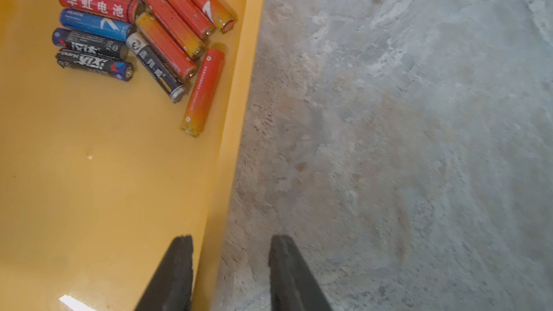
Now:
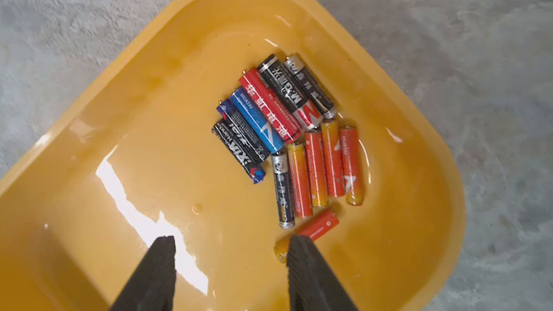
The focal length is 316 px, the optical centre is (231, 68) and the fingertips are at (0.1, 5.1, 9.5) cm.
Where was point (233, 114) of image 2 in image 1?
[68, 34]
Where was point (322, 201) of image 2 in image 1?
[194, 44]
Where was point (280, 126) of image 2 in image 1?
[113, 7]
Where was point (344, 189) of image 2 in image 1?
[207, 20]
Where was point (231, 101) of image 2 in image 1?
[62, 25]
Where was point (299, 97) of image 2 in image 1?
out of view
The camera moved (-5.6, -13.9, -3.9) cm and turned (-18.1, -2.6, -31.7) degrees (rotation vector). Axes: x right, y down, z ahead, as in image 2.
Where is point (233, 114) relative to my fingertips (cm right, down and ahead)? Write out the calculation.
In image 1: (68, 34)
Lens distortion: small
Without the rotation = (68, 34) rotated by (18.1, 2.6, 31.7) degrees = (140, -157)
Shift in y = -157 − 114 = -271 px
Pixels from centre = -157 − 68 = -225 px
Depth = (focal length × move down − pixels from centre × move ahead) / shift = (316 × (-13.9) − (-225) × (-3.9)) / (-271) = (-4392.4 − 877.5) / (-271) = -5269.9 / (-271) = 19.4 cm
Right of the camera ≈ 0.1 cm
Down from the camera ≈ 2.6 cm
From the fingertips = (right, down, depth) − fingertips = (0.1, 2.6, 19.4) − (0.1, 5.1, 9.5) = (0.0, -2.5, 9.9) cm
Between the fingers? no
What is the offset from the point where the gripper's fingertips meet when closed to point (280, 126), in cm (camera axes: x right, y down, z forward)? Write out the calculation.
In image 1: (113, 7)
Lens distortion: small
Without the rotation = (113, 7) rotated by (18.1, 2.6, 31.7) degrees = (198, -161)
Shift in y = -161 − 126 = -287 px
Pixels from centre = -161 − 68 = -229 px
Depth = (focal length × move down − pixels from centre × move ahead) / shift = (316 × (-13.9) − (-229) × (-3.9)) / (-287) = (-4392.4 − 893.1) / (-287) = -5285.5 / (-287) = 18.4 cm
Right of the camera ≈ 2.8 cm
Down from the camera ≈ 3.2 cm
From the fingertips = (right, down, depth) − fingertips = (2.8, 3.2, 18.4) − (0.1, 5.1, 9.5) = (2.7, -1.9, 8.9) cm
Between the fingers? no
